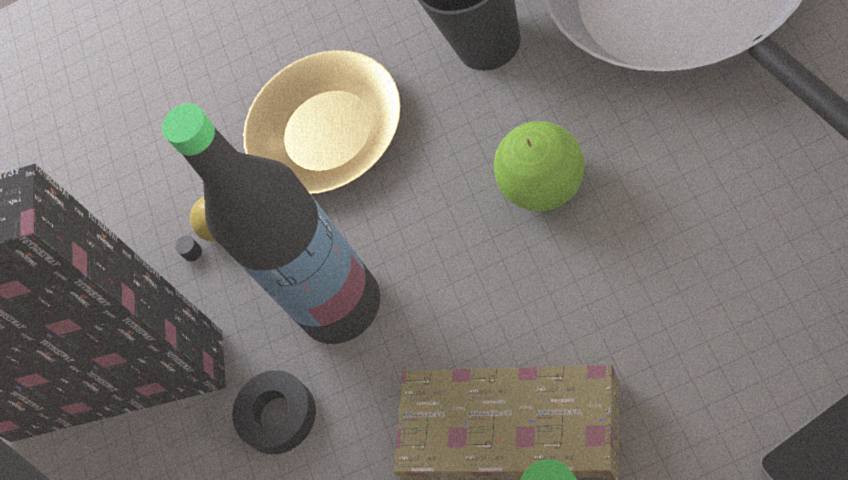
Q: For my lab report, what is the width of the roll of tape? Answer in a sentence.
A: A grasp on the roll of tape requires a jaw opening of about 2.6in.
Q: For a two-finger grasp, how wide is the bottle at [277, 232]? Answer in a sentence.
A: Edge to edge, the bottle at [277, 232] spans 2.9in.
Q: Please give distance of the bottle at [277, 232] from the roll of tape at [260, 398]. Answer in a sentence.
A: The estimated distance from the roll of tape at [260, 398] to the bottle at [277, 232] is 8.0in.
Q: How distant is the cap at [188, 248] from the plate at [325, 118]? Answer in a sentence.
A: Going straight from the plate at [325, 118] to the cap at [188, 248] covers 6.9in.
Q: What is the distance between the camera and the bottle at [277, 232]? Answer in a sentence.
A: The distance between the lens and the bottle at [277, 232] is 35.5in.
